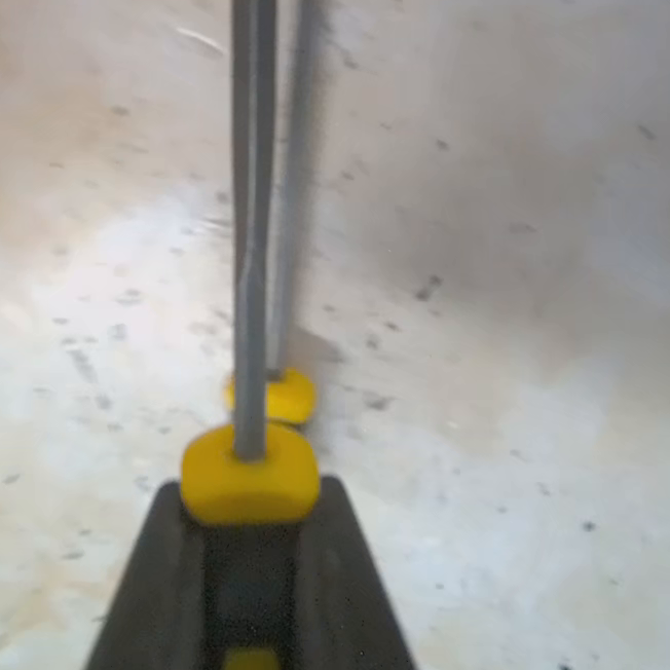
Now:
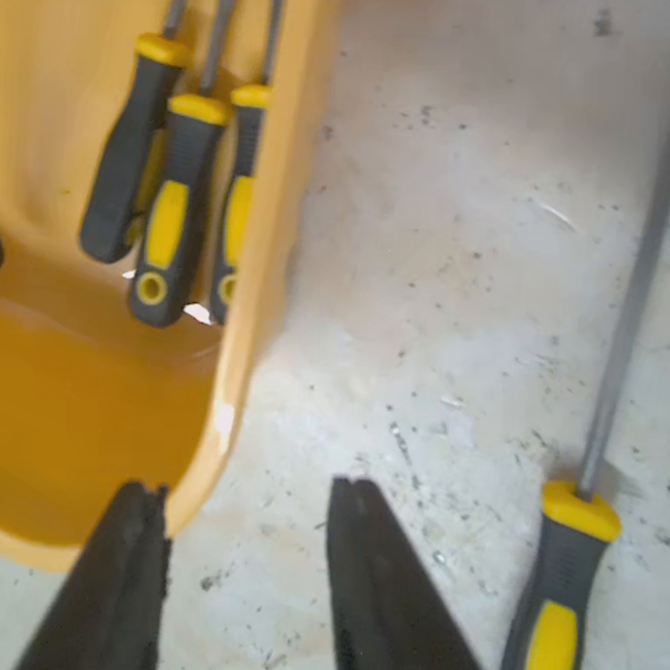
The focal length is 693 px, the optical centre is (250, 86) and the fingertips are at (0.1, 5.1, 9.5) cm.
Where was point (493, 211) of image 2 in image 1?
[131, 51]
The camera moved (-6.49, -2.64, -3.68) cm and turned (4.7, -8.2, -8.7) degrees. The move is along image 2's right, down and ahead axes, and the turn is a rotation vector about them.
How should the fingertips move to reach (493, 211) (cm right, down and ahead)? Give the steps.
Same point in image 1: (131, 51)
Lens distortion: small
Without the rotation = (131, 51) rotated by (-4.7, 8.2, 8.7) degrees = (233, 98)
Shift in x = 233 − 493 = -260 px
Pixels from centre = 233 − 250 = -17 px
Depth = (focal length × move right − pixels from centre × move ahead) / shift = (693 × (-6.49) − (-17) × (-3.68)) / (-260) = (-4497.57 − 62.56) / (-260) = -4560.13 / (-260) = 17.5 cm
Right of the camera ≈ 6.1 cm
Down from the camera ≈ 2.9 cm
From the fingertips = (right, down, depth) − fingertips = (6.1, 2.9, 17.5) − (0.1, 5.1, 9.5) = (6.0, -2.2, 8.0) cm
Between the fingers? no
